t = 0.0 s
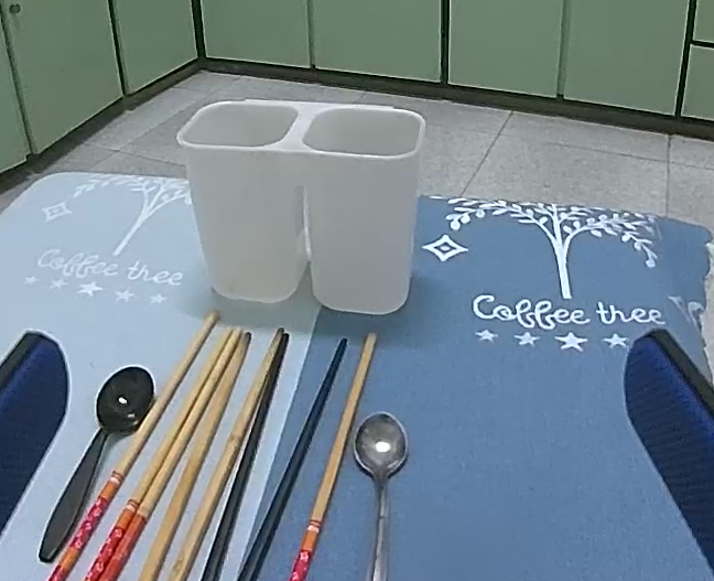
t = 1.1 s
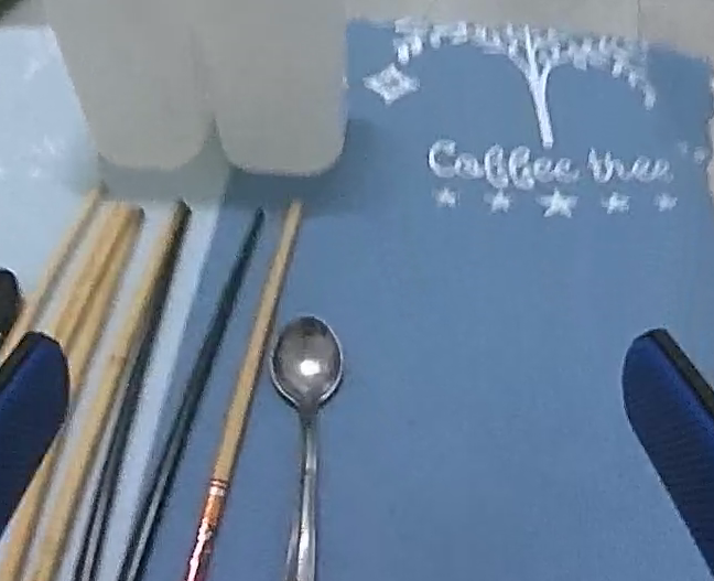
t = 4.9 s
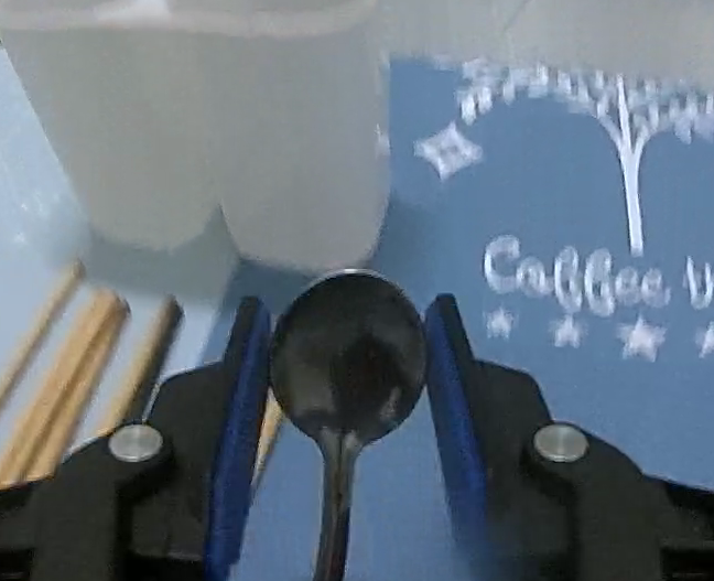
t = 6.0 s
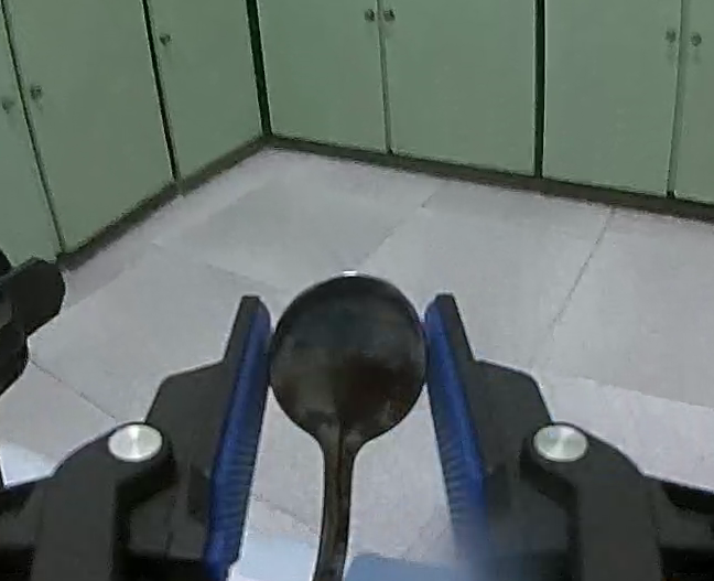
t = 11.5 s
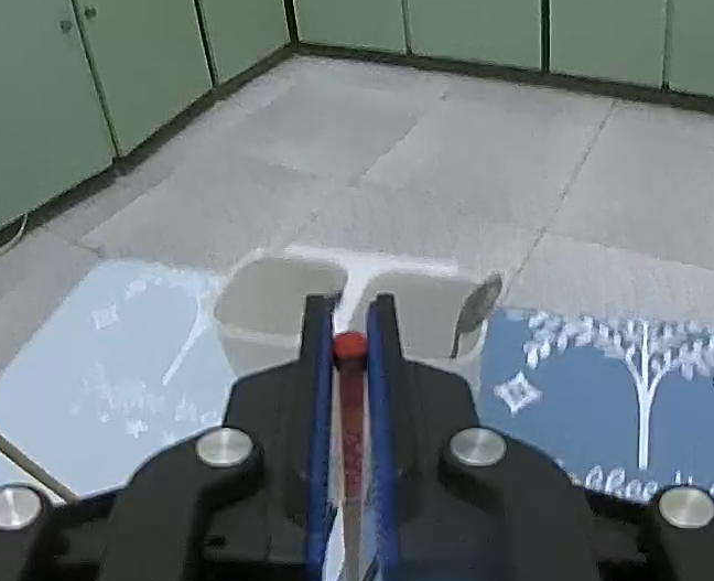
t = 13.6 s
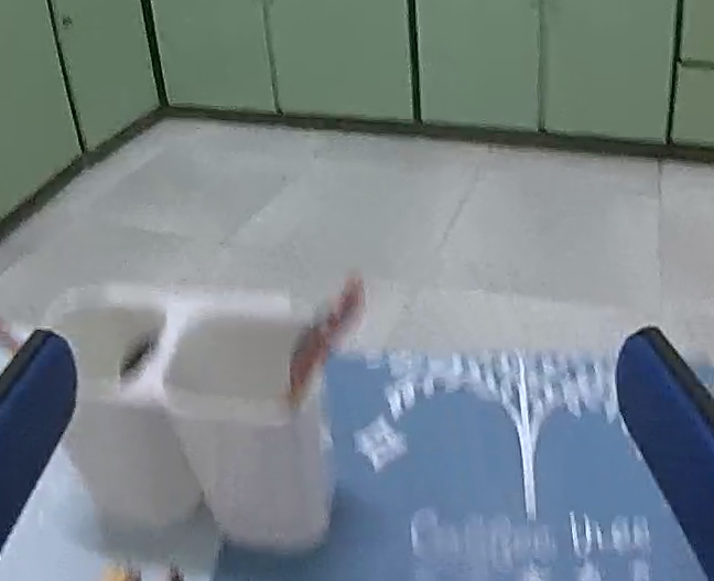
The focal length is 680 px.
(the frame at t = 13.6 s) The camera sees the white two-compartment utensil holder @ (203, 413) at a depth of 0.29 metres.
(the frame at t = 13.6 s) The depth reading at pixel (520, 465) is 0.40 metres.
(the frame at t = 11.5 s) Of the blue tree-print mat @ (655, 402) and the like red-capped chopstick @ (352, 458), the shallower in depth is the like red-capped chopstick.
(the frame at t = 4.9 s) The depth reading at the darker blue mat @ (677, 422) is 0.23 metres.
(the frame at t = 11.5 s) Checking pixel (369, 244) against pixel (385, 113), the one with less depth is pixel (369, 244).
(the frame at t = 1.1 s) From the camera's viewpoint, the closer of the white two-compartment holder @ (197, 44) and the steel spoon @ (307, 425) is the steel spoon.
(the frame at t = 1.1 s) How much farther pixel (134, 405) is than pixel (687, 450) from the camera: 0.17 metres.
